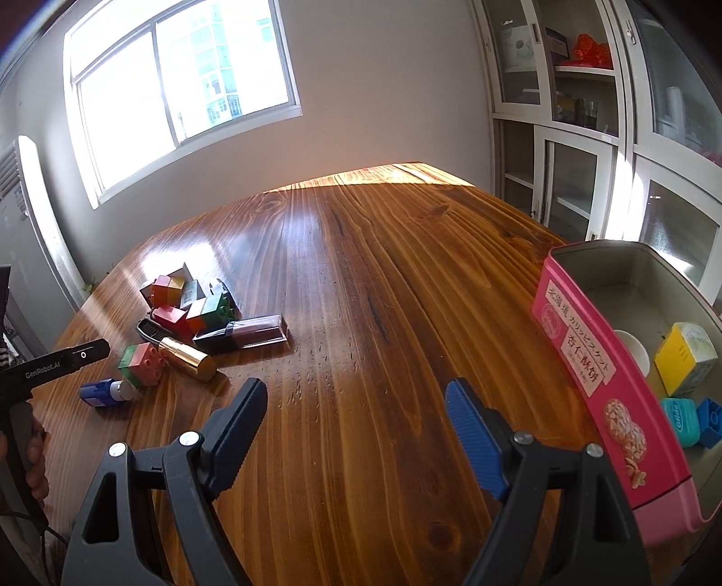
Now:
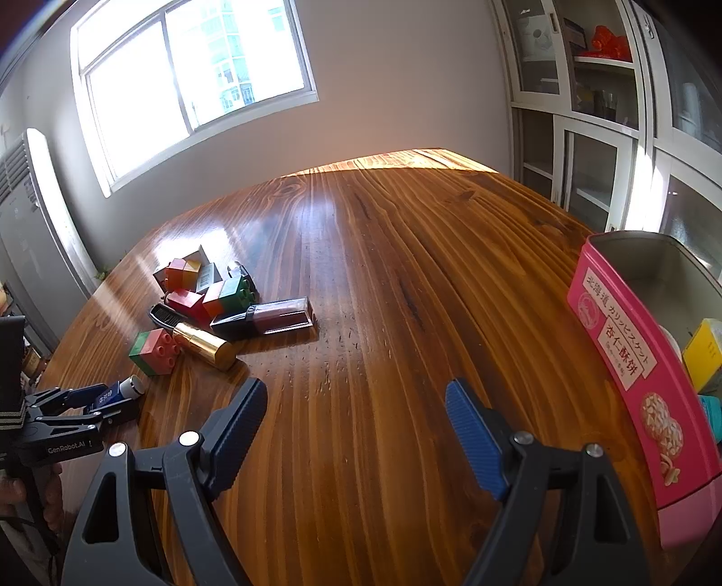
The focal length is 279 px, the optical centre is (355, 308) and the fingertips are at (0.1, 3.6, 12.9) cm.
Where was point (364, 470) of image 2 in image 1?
[330, 471]
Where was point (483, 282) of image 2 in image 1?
[448, 296]
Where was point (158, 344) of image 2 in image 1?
[145, 357]
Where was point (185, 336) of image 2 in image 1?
[170, 349]
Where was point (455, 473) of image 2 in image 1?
[412, 472]
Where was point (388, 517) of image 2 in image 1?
[352, 514]
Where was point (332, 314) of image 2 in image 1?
[304, 329]
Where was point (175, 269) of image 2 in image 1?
[160, 286]
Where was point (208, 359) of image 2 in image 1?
[191, 372]
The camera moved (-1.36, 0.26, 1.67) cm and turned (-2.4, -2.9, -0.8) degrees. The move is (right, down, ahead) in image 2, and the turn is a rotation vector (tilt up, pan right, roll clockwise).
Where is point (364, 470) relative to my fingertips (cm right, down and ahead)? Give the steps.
Same point in image 1: (330, 471)
Lens distortion: too large to triangulate
Depth ≈ 13.3 cm
Right of the camera ≈ 0.5 cm
Down from the camera ≈ 8.8 cm
Offset = (right, down, depth) - fingertips = (0.5, 8.8, 13.3) - (0.1, 3.6, 12.9) = (0.4, 5.2, 0.4) cm
Between the fingers? no
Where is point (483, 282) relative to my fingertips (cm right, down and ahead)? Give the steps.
Same point in image 1: (448, 296)
Lens distortion: too large to triangulate
Depth ≈ 22.7 cm
Right of the camera ≈ 11.3 cm
Down from the camera ≈ -2.3 cm
Offset = (right, down, depth) - fingertips = (11.3, -2.3, 22.7) - (0.1, 3.6, 12.9) = (11.2, -5.9, 9.8) cm
Between the fingers? no
